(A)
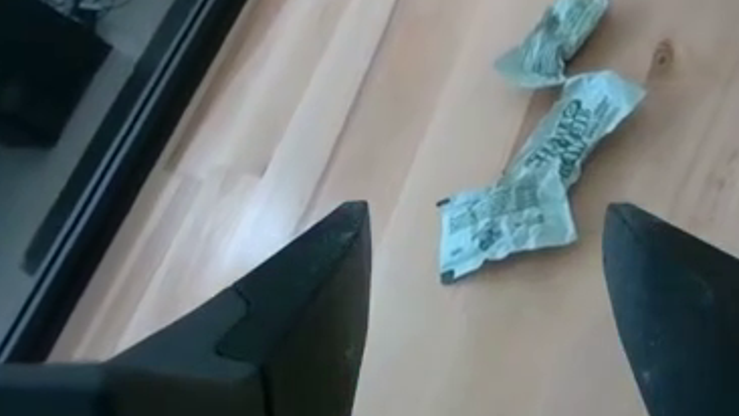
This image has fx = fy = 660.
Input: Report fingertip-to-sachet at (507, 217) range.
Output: Approximately 0.119 m.
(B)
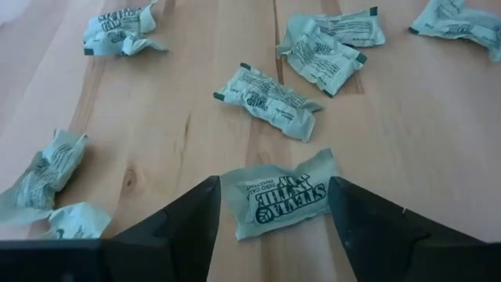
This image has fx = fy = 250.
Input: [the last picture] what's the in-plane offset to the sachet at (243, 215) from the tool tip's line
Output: Left: 0.014 m, down: 0.013 m.
